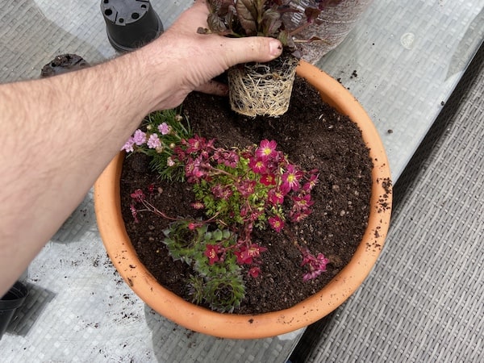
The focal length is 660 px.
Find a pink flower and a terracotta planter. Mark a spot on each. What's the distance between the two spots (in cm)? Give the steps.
Pink flower: at (248, 253), depth ≈ 85.6 cm
Terracotta planter: at (271, 319), depth ≈ 88.8 cm
Difference across the image ≈ 9.7 cm
Depth difference = 88.8 − 85.6 = 3.2 cm
Distance = √(difference across the image² + depth difference²) = √(9.7² + 3.2²) = 10.2 cm
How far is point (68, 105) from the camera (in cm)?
75.3
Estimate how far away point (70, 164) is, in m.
0.739
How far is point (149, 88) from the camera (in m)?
0.840
